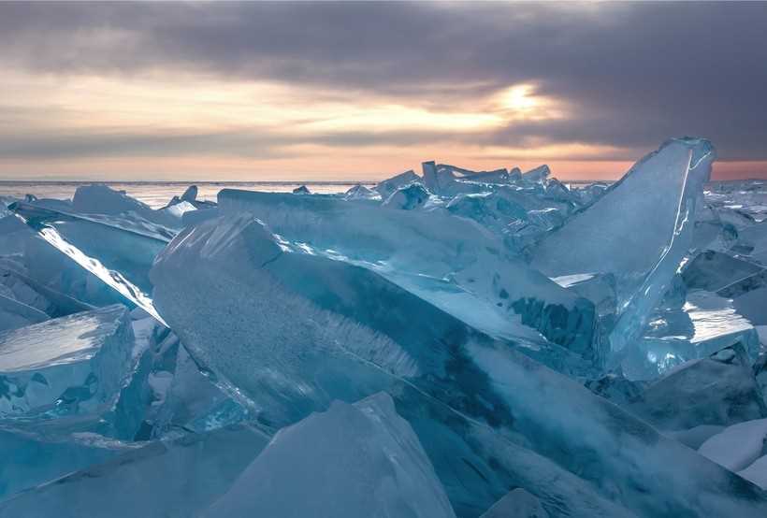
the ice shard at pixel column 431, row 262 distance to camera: 3.49 m
